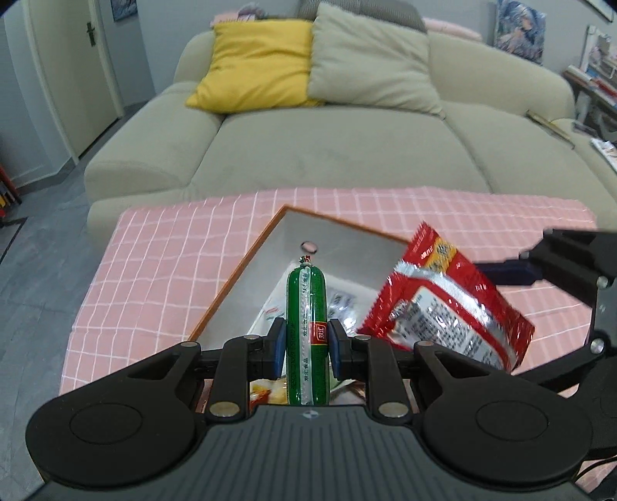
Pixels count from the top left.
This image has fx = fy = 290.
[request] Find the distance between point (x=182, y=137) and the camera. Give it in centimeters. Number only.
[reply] 66.2
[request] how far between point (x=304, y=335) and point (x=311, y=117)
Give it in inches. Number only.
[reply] 28.6
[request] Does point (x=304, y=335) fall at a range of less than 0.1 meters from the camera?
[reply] No.
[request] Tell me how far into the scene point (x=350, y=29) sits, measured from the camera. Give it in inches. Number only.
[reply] 27.8
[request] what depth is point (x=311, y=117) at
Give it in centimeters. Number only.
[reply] 72.7
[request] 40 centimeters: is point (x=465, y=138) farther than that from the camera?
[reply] Yes.
